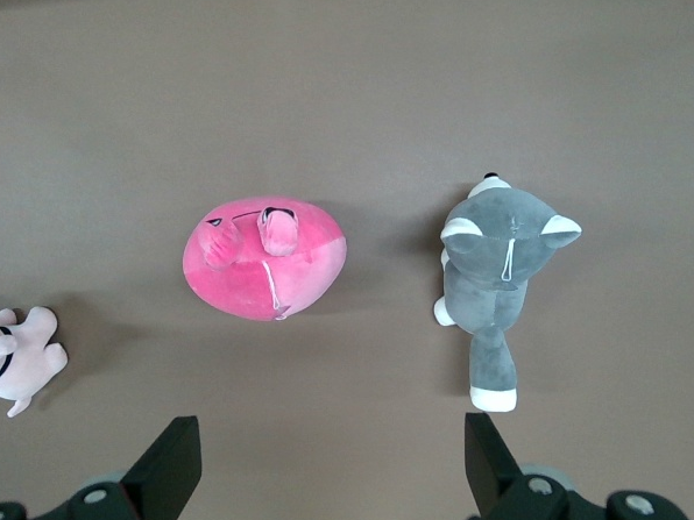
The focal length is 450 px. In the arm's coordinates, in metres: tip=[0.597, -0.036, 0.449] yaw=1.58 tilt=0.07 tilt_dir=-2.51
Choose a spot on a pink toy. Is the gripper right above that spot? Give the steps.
Pink toy: at (268, 263)
Going straight down, the gripper lands at: (364, 282)
Gap right in the image ≈ -0.097 m
Gap up in the image ≈ 0.037 m
Image right, in the arm's axes = (cos(yaw), sin(yaw)) = (cos(1.58), sin(1.58)) = (-0.009, 1.000)
Image up, in the arm's axes = (-sin(yaw), cos(yaw)) = (-1.000, -0.009)
Move = gap right × image right + gap up × image up = -0.097 × (-0.009, 1.000) + 0.037 × (-1.000, -0.009) = (-0.036, -0.097) m
New position = tip + move = (0.597, -0.036) + (-0.036, -0.097) = (0.561, -0.133) m
Length of the move = √((-0.036)² + (-0.097)²) = 0.103 m
Lined up (within 0.02 m)? 0.103 ≥ 0.02, so no
